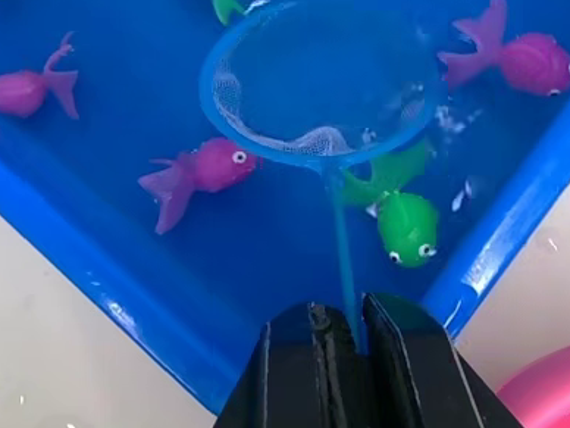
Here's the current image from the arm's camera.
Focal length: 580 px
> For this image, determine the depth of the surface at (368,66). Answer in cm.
Somewhere near 18.7 cm.
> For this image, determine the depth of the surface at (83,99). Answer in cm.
Somewhere near 22.0 cm.
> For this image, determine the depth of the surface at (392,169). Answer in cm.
Somewhere near 17.9 cm.
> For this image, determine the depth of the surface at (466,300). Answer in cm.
Somewhere near 11.6 cm.
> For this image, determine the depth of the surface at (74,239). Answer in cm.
Somewhere near 13.6 cm.
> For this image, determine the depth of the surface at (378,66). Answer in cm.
Somewhere near 18.7 cm.
